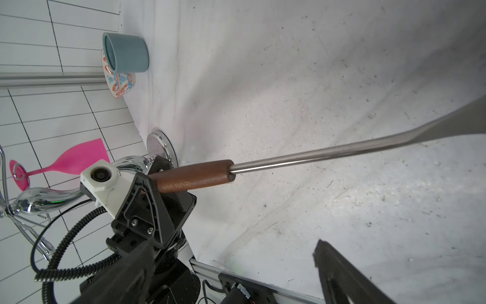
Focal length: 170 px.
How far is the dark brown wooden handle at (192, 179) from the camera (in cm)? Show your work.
Real size ~ 2.0 cm
Opposite edges: (190, 165), (194, 188)
Apparent size = sqrt((194 - 190)**2 + (188 - 165)**2) = 23 px
Depth = focal length * real size / apparent size = 170 * 2.0 / 23 = 14.8 cm
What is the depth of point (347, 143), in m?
0.180
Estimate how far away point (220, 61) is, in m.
0.266
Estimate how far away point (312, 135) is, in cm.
20.3
